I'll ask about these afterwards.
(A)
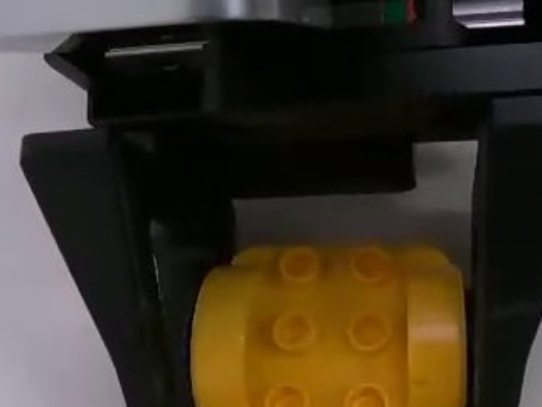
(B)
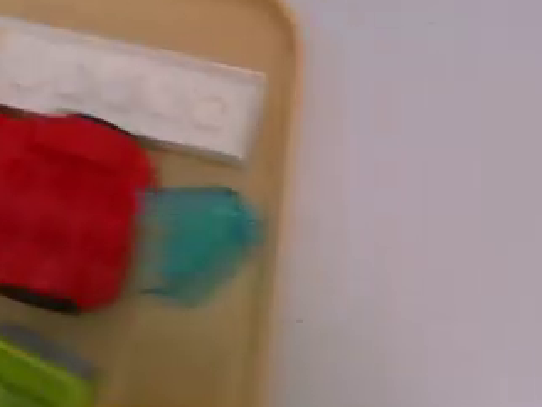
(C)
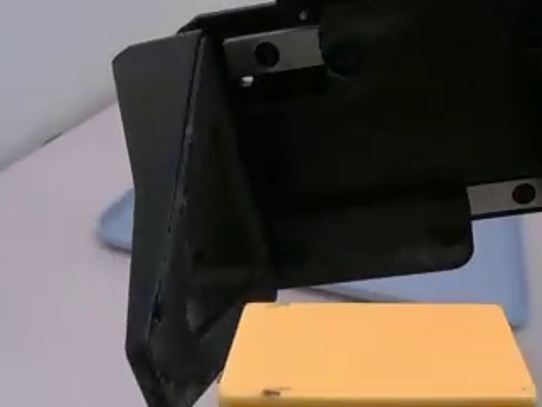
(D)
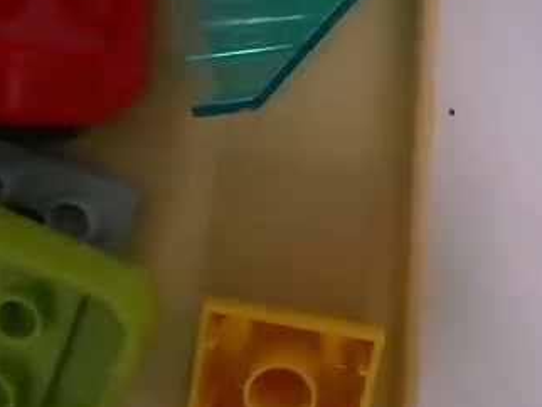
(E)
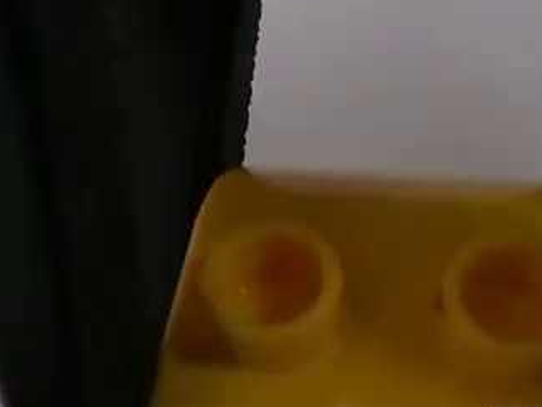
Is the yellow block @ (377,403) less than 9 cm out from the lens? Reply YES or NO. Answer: YES.
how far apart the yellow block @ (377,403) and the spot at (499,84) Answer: 12.5 cm.
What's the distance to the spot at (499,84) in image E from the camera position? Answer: 16.2 cm.
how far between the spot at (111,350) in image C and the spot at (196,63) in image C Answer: 36.6 cm.
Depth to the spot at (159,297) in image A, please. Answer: 12.9 cm.
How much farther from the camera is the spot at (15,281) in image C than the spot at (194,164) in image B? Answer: 29.3 cm.
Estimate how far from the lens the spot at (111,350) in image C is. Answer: 46.3 cm.
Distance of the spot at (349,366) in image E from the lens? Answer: 5.9 cm.
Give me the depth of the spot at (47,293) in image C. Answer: 51.8 cm.
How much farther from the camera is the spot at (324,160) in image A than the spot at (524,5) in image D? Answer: 3.9 cm.
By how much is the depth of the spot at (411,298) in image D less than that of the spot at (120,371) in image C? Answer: 30.9 cm.
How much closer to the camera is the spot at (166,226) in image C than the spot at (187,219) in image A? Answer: 4.2 cm.
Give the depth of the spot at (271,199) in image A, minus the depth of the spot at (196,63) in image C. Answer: 5.8 cm.
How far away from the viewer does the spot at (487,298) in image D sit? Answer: 13.5 cm.
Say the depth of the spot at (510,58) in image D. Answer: 12.4 cm.
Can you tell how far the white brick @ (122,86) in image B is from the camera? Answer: 23.6 cm.
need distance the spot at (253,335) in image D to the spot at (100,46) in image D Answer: 5.5 cm.
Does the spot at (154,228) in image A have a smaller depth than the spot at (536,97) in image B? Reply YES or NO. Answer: YES.
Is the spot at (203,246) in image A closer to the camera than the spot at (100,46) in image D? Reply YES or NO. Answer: NO.
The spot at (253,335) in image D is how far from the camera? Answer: 12.0 cm.
